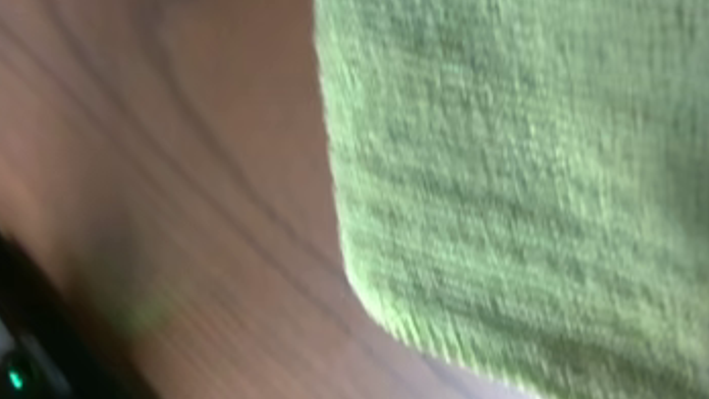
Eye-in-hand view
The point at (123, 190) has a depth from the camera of 24.0 centimetres.
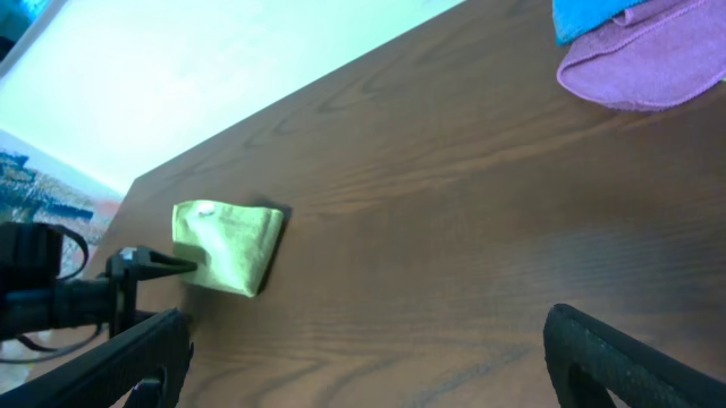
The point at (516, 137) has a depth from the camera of 38.7 centimetres.
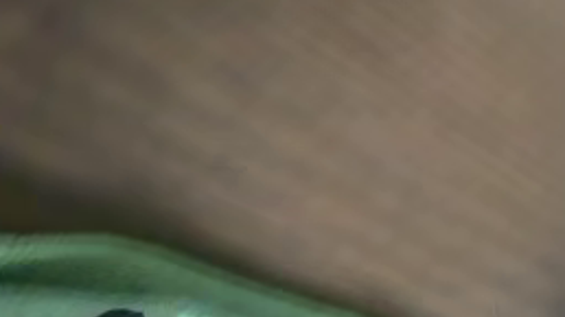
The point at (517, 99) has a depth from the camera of 27.0 centimetres.
